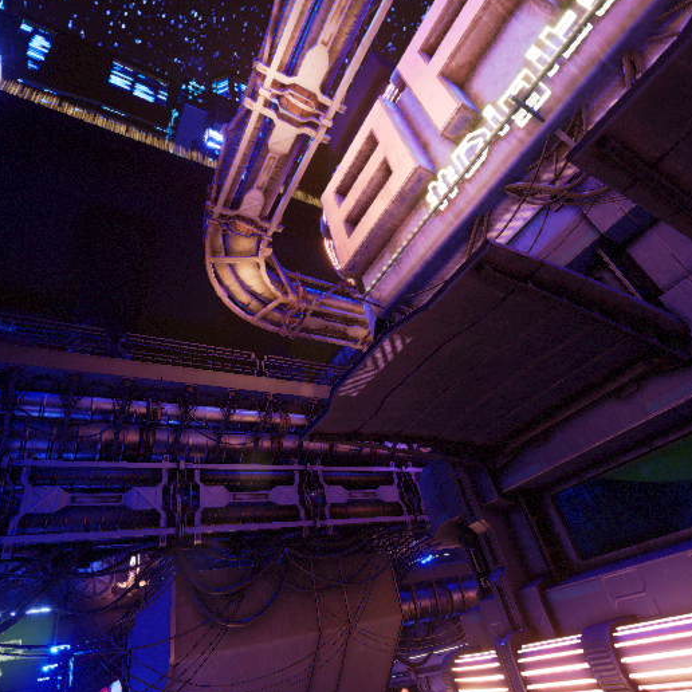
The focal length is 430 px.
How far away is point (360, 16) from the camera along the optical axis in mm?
12331

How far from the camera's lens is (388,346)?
5.02m

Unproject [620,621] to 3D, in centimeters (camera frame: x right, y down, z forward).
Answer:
(377, 379, 600)

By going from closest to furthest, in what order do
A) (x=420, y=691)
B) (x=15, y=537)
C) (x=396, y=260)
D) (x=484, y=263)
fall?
(x=484, y=263), (x=396, y=260), (x=15, y=537), (x=420, y=691)

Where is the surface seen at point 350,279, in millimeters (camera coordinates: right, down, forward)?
(186, -2812, 18140)

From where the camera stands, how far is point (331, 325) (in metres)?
22.6

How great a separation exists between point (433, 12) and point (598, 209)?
20.4ft

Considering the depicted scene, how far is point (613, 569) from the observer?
21.8ft

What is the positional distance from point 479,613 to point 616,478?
146 inches

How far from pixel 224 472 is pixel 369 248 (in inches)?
403

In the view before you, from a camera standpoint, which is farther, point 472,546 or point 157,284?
point 157,284

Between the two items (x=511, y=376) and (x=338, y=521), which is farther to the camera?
(x=338, y=521)

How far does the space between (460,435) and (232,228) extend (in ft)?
43.0

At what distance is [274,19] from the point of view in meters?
12.3

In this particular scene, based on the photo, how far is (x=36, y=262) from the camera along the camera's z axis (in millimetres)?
65515

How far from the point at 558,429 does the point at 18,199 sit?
2853 inches

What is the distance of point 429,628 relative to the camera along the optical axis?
79.1 feet

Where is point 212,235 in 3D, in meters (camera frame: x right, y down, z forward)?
(-5.30, -4.39, 16.89)

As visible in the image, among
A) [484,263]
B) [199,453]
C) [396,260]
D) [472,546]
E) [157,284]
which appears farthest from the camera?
[157,284]

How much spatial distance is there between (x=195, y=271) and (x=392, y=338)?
246 ft

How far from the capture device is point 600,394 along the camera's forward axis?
22.5 ft

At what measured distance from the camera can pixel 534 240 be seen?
8082mm

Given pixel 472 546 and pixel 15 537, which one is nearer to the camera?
pixel 472 546
